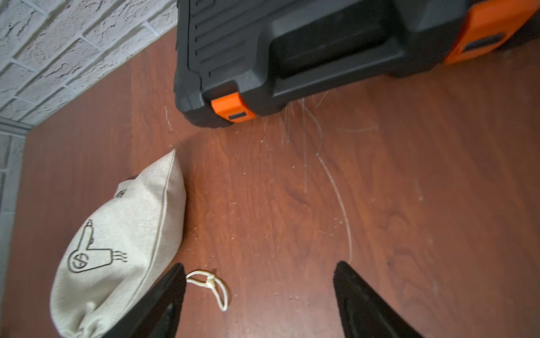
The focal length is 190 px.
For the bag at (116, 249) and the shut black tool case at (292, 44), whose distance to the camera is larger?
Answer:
The farther one is the bag.
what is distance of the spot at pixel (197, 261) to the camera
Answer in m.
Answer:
0.266 metres, roughly.
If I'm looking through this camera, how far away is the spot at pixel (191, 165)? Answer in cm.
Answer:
The camera is 29.7 centimetres from the spot at pixel (191, 165).
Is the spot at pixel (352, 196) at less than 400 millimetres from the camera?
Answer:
yes
